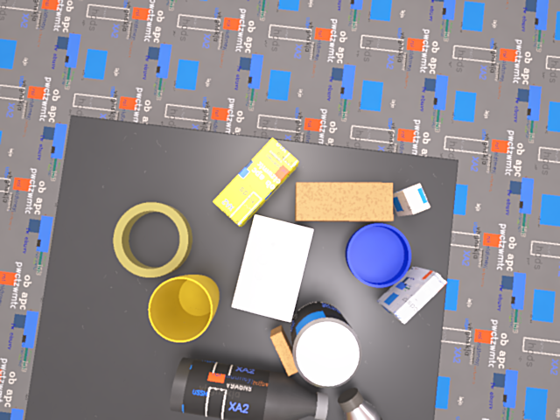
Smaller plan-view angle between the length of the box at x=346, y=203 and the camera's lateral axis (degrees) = 0
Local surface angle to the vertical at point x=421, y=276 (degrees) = 0
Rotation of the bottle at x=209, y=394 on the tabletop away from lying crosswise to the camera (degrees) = 9
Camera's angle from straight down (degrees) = 3
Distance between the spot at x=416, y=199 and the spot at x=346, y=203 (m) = 0.084
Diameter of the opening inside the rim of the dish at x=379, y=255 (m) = 0.076
